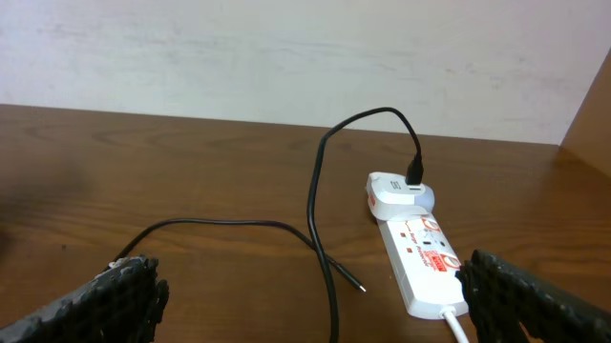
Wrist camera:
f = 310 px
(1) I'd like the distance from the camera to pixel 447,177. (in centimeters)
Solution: around 47.2 centimeters
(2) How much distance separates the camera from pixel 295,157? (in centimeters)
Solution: around 48.8 centimeters
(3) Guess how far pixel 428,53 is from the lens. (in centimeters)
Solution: around 54.8 centimeters
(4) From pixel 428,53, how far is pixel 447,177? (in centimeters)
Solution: around 23.2 centimeters
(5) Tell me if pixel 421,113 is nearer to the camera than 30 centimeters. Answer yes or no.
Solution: no
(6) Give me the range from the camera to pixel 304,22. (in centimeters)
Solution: around 51.3 centimeters
